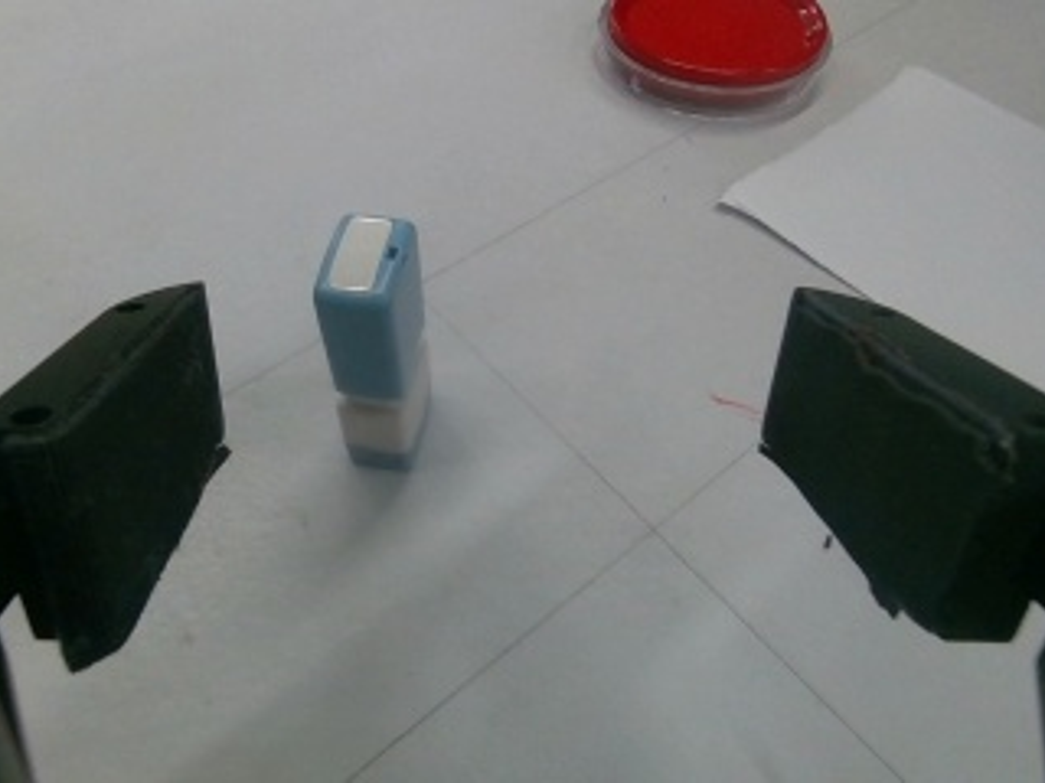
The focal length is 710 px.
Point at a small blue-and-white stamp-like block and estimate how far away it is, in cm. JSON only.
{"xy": [367, 295], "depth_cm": 11.9}
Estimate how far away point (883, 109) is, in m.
0.238
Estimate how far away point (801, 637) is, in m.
0.142
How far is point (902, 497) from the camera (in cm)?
7.6
